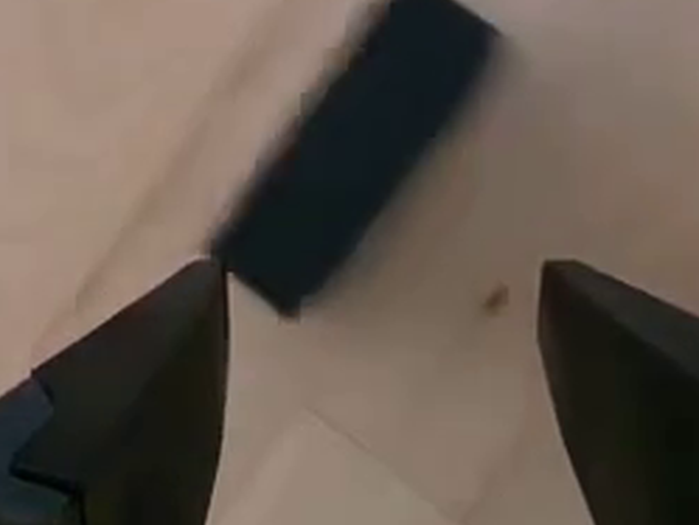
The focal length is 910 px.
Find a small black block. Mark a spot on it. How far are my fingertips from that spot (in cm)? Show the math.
Where the fingertips would meet: pixel (392, 317), depth: about 11.0 cm
Small black block: pixel (357, 144), depth: about 14.5 cm
Forward = object depth - fingertip depth = 14.5 - 11.0 = 3.5 cm
Right of the fingertips: about -0.2 cm
Down from the fingertips: about -2.1 cm
Total distance = sqrt(forward^2 + right^2 + down^2) = sqrt(3.5^2 + (-0.2)^2 + (-2.1)^2) = 4.1 cm
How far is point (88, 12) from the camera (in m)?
0.17
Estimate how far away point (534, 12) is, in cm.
15.2
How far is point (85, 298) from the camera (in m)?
0.17
